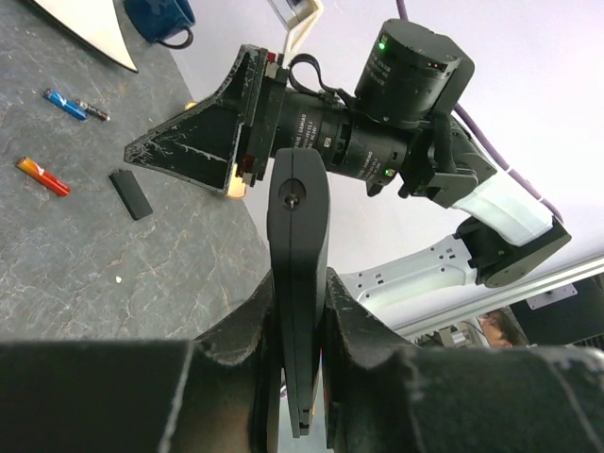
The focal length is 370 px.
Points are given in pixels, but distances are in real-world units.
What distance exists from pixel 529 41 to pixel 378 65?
0.664 m

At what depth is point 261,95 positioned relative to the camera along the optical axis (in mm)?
251

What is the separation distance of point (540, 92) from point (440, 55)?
656mm

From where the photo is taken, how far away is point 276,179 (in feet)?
0.270

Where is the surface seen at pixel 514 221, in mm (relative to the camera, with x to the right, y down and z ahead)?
(239, -7, 425)

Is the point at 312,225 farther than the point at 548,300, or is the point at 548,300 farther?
the point at 548,300

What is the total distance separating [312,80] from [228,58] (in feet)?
0.594

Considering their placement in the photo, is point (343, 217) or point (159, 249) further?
point (343, 217)

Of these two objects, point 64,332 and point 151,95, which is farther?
point 151,95

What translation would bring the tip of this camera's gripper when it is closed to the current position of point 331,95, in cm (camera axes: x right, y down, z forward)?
(2.1, -12.0, 13.4)

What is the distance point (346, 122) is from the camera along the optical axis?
0.907 ft

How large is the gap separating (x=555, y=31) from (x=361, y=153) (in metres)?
0.690

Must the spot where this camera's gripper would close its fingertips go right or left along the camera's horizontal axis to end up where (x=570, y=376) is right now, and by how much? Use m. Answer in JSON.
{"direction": "right", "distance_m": 0.025}

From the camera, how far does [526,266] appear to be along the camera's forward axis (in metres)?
0.481

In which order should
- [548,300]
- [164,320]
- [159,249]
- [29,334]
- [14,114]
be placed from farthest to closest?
[548,300]
[159,249]
[164,320]
[14,114]
[29,334]

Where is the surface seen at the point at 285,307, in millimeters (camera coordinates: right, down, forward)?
(-5, 19, 87)

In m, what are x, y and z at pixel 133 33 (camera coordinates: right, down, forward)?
(-0.291, -0.324, 0.611)

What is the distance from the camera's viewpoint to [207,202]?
2.035 feet

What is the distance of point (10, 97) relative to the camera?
0.317 meters

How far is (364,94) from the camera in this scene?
260mm

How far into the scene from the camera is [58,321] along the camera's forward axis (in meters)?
0.275

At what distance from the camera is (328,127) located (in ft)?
0.901

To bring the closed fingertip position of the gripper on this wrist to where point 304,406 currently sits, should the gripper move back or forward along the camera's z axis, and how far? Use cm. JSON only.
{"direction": "back", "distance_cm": 3.4}

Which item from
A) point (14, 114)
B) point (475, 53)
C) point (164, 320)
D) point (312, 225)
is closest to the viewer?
point (312, 225)

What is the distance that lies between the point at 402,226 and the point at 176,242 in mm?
530

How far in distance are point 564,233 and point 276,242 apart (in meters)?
0.475

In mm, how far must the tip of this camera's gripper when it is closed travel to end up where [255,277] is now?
551
